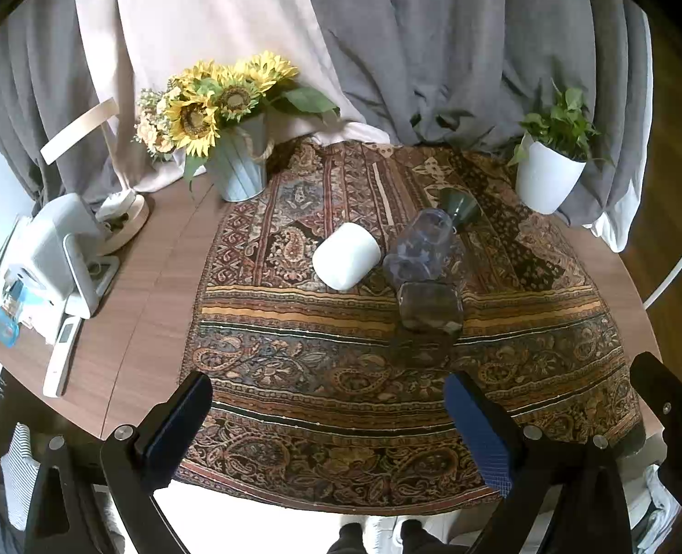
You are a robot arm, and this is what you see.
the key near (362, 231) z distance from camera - not in view
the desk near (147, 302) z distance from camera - 36.2 centimetres
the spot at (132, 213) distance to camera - 46.8 centimetres
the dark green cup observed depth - 39.8 centimetres
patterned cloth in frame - YES
